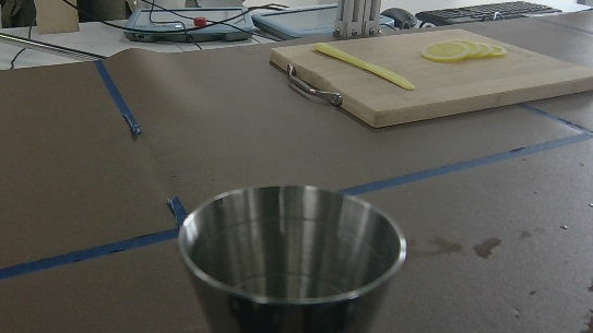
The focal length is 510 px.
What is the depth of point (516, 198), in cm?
37.6
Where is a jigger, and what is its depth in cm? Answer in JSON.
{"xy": [291, 264], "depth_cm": 20.8}
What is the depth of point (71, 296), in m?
0.281
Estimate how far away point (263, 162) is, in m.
0.424
